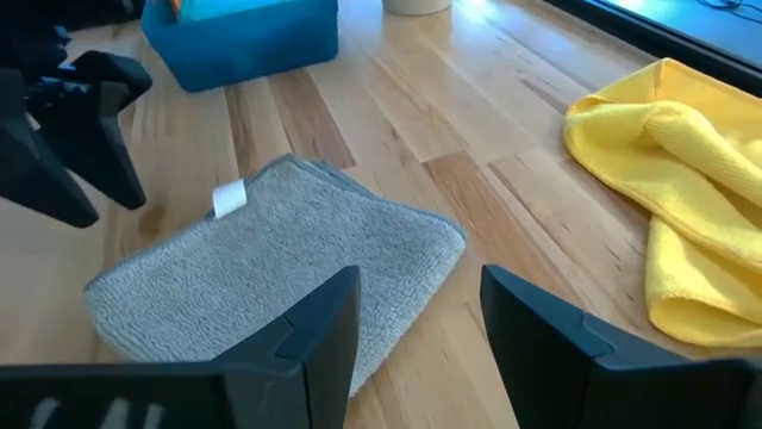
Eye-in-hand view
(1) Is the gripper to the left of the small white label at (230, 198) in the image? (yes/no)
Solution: no
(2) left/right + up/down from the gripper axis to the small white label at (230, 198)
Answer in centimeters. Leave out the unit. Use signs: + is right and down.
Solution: [-11.4, 2.3]
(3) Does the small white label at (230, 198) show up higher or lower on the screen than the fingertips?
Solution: higher
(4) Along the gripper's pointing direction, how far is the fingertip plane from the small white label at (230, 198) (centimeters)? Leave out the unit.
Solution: 14.6
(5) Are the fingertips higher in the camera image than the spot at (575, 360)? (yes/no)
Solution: yes
